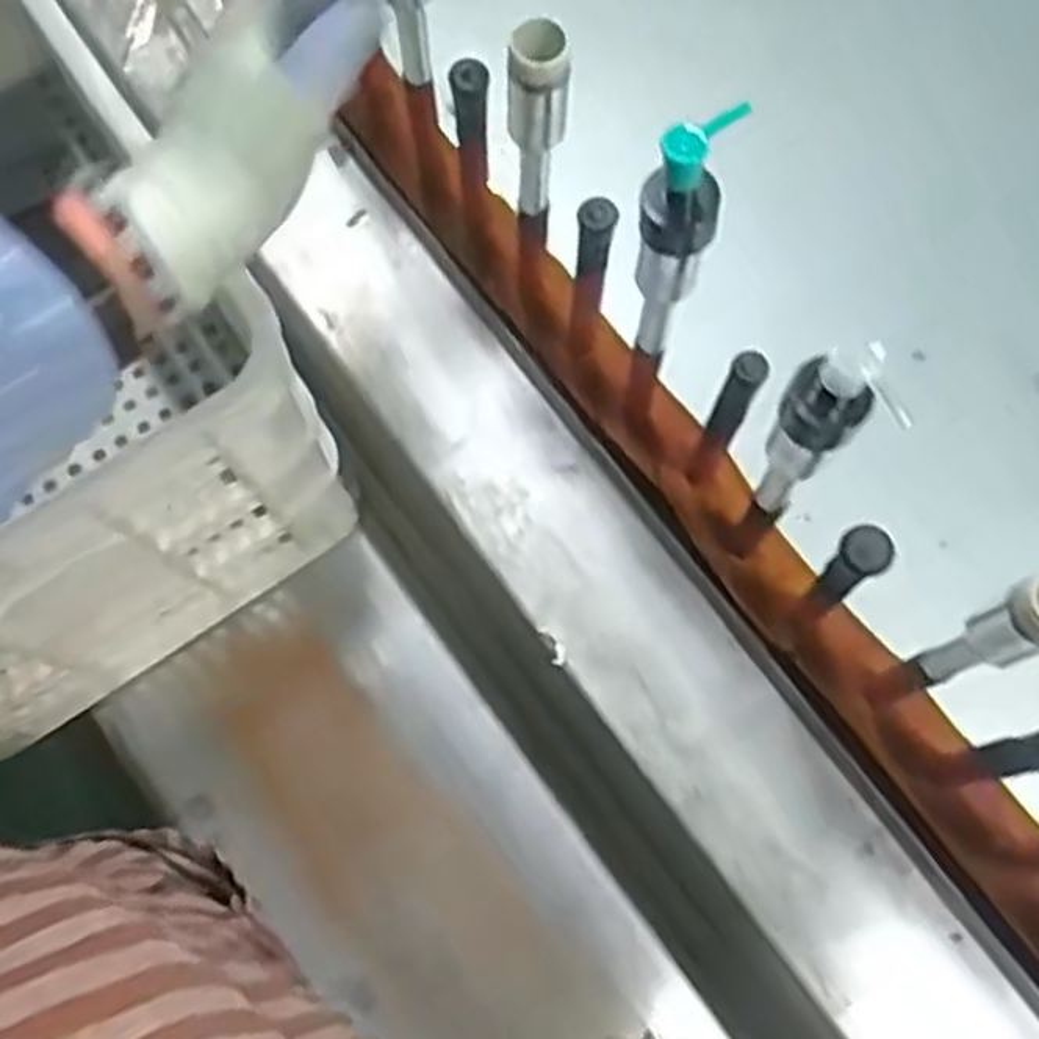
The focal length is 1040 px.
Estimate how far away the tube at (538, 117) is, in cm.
48.1
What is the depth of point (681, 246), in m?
0.429
